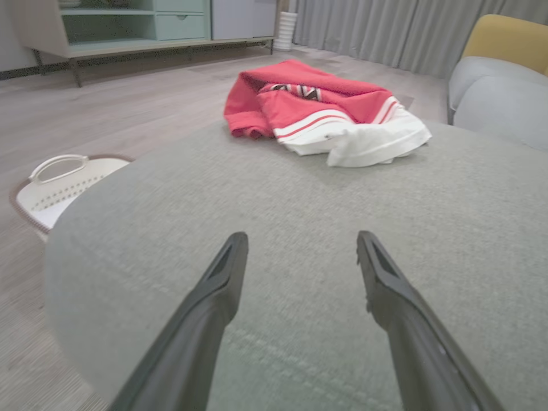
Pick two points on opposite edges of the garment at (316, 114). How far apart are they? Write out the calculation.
Actual span: about 21.8 cm
Edges: (232, 88), (419, 146)
Span in pixels = sqrt((419 - 232)^2 + (146 - 88)^2) = 196 px
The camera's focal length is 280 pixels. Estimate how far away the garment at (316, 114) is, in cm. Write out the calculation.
Depth = focal length * actual span / span in pixels = 280 * 21.8 / 196 = 31.1 cm
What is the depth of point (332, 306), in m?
0.167
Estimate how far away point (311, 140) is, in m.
0.258
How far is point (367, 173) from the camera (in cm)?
26.5
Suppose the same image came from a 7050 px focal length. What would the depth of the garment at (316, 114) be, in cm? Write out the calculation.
Depth = focal length * actual span / span in pixels = 7050 * 21.8 / 196 = 784.1 cm
